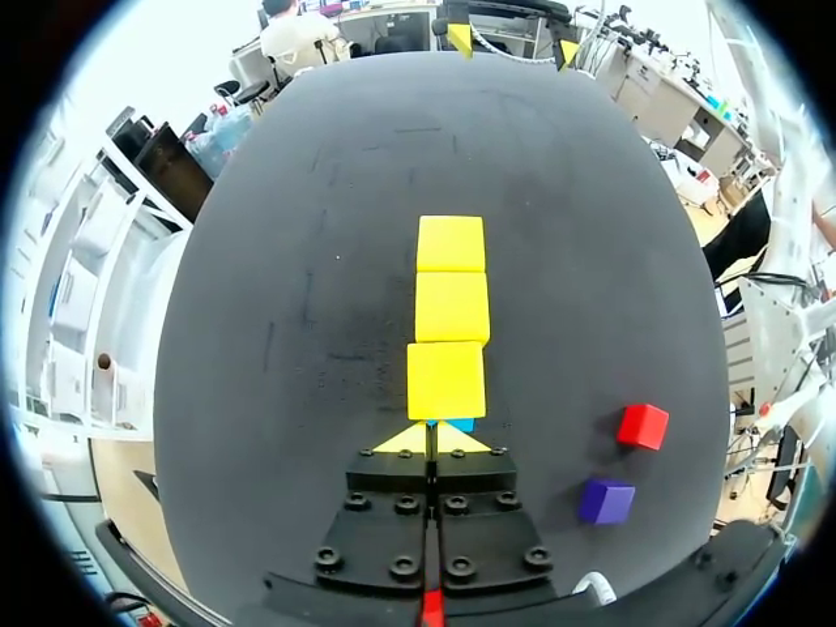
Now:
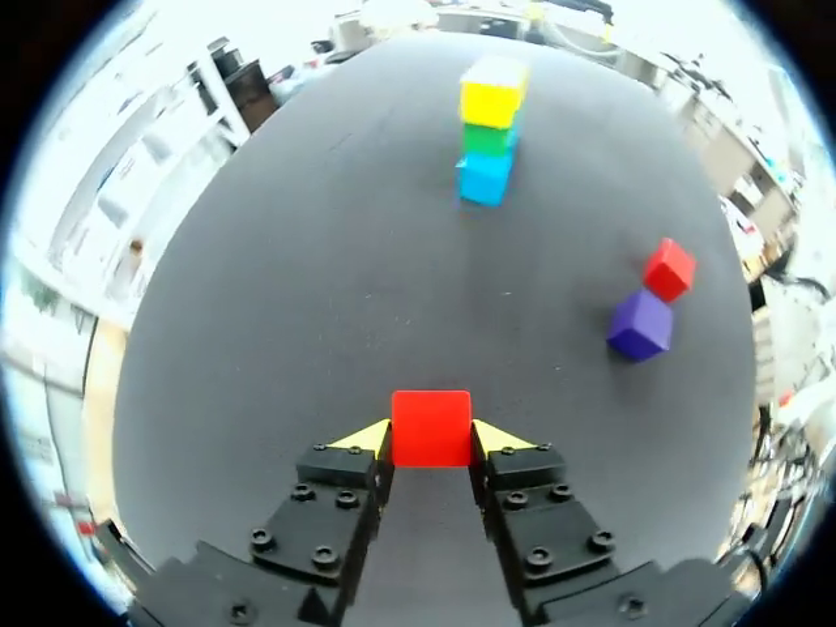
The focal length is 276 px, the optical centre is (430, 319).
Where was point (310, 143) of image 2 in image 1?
[237, 334]
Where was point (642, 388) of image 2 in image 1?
[607, 524]
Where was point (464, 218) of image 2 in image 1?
hidden
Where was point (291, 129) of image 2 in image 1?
[209, 300]
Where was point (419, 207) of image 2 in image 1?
hidden
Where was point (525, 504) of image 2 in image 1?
on the gripper
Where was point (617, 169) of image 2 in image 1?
[596, 281]
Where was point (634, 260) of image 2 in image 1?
[610, 421]
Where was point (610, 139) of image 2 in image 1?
[583, 218]
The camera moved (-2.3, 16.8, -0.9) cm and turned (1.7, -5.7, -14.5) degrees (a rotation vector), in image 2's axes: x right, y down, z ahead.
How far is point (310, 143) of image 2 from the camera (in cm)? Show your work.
In image 1: (237, 334)
Lens distortion: too large to triangulate
Depth ≈ 23.1 cm
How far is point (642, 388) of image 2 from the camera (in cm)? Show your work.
In image 1: (607, 524)
Lens distortion: too large to triangulate
Depth ≈ 13.7 cm
